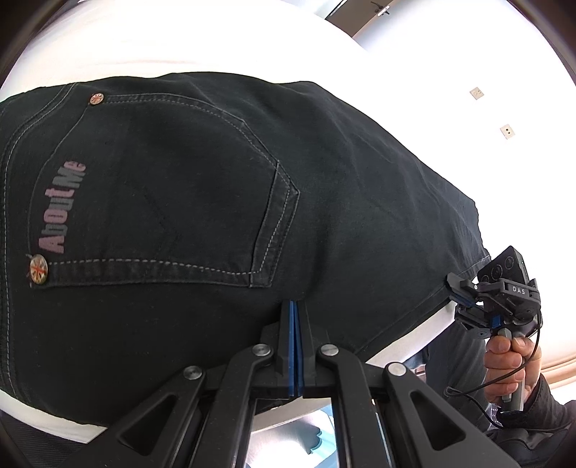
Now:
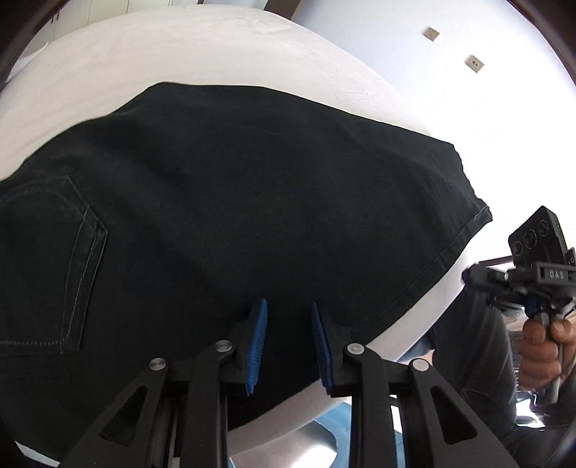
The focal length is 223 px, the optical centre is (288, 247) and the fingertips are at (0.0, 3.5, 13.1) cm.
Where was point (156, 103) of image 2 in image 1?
[321, 99]
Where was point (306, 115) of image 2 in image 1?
[400, 153]
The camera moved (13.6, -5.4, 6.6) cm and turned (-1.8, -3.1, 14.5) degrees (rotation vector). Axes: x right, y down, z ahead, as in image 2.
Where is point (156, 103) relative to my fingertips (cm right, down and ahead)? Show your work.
In image 1: (321, 99)
Lens distortion: too large to triangulate
Estimated depth ≈ 17.0 cm
Right of the camera ≈ -14.1 cm
Down from the camera ≈ -15.4 cm
From the fingertips = (right, down, depth) − fingertips = (-14.1, -15.4, 17.0) − (0.0, 3.5, 13.1) = (-14.1, -18.9, 3.9) cm
Would closing now pinch that exact spot? no
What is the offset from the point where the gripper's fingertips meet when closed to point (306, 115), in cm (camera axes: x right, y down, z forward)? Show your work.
In image 1: (400, 153)
Lens distortion: too large to triangulate
Estimated depth ≈ 20.1 cm
Right of the camera ≈ 1.9 cm
Down from the camera ≈ -13.6 cm
From the fingertips = (right, down, depth) − fingertips = (1.9, -13.6, 20.1) − (0.0, 3.5, 13.1) = (1.9, -17.1, 7.0) cm
Would closing now pinch that exact spot? no
